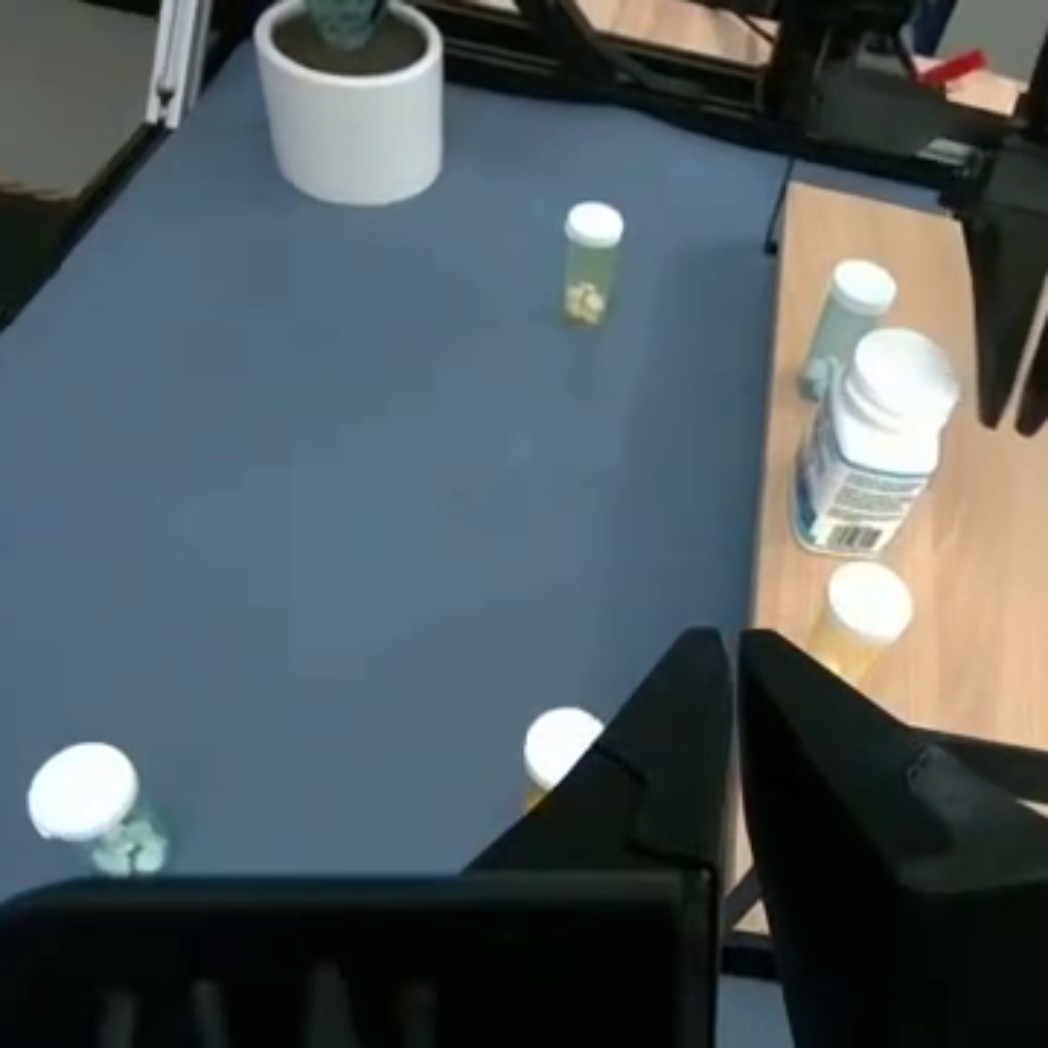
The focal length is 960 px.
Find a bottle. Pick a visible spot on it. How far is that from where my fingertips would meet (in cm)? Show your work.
Where the fingertips would meet: pixel (752, 682), depth ≈ 10.9 cm
Bottle: pixel (883, 411), depth ≈ 32.1 cm
Forward = object depth − fingertip depth = 32.1 − 10.9 = 21.2 cm
Right of the fingertips ≈ 6.5 cm
Down from the fingertips ≈ -5.5 cm
Total distance = √(forward² + right² + down²) = √(21.2² + 6.5² + (-5.5)²) = 22.8 cm
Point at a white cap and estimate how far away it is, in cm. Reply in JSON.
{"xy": [80, 796], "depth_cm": 26.4}
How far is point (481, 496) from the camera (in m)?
0.422
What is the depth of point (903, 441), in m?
0.328
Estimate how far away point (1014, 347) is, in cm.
30.9
